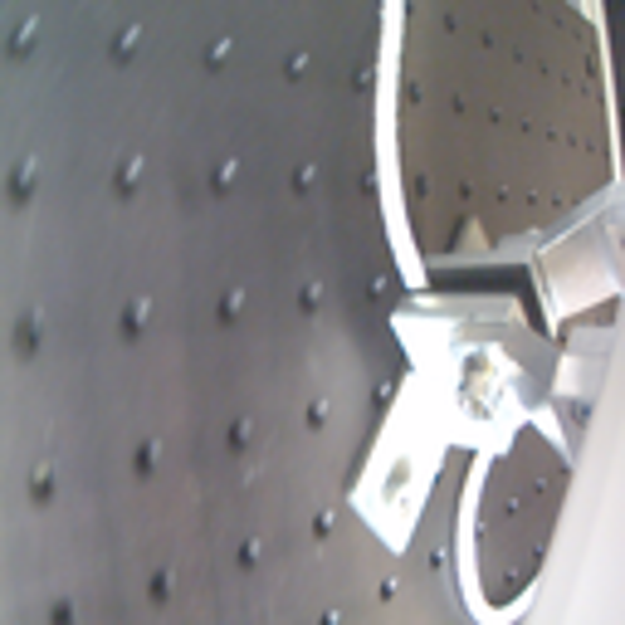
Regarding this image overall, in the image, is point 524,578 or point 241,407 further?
point 524,578

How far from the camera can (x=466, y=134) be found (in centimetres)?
18.2

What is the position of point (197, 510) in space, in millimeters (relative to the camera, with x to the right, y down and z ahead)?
(-27, 37, 120)

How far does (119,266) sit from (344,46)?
0.084 meters

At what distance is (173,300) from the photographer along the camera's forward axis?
11.7 cm

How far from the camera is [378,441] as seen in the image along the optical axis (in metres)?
0.150

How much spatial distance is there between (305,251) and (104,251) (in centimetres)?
5.4

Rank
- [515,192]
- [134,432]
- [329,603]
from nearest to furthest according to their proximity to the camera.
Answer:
1. [134,432]
2. [329,603]
3. [515,192]

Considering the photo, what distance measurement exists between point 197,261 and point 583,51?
24.7 cm

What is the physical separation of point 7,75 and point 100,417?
6.0 cm

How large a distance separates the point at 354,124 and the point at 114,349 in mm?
85

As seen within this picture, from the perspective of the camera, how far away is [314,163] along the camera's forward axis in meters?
0.141

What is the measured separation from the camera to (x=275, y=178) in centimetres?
13.4

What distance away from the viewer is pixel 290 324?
0.447 feet

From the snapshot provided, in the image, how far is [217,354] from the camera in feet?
0.406

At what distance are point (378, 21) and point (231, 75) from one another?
0.058 metres

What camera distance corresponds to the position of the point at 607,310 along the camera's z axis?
261mm

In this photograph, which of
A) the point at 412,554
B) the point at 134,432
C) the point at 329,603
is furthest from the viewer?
the point at 412,554

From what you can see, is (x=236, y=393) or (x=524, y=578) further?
(x=524, y=578)

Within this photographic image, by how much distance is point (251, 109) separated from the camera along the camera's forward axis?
13.0cm

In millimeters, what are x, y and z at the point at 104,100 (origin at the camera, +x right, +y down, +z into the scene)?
(-46, -36, 107)

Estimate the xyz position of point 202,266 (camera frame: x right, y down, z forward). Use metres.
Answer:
(-0.025, -0.008, 0.122)

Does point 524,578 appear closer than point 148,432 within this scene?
No
